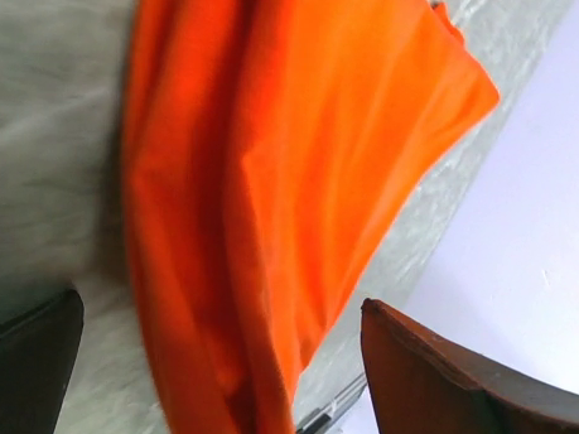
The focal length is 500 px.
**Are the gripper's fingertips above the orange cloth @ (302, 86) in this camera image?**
No.

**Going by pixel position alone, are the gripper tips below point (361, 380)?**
No.

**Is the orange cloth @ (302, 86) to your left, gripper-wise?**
no

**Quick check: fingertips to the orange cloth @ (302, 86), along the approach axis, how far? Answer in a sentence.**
Along the gripper's pointing direction, the orange cloth @ (302, 86) lies ahead of the fingertips by 0.055 meters.

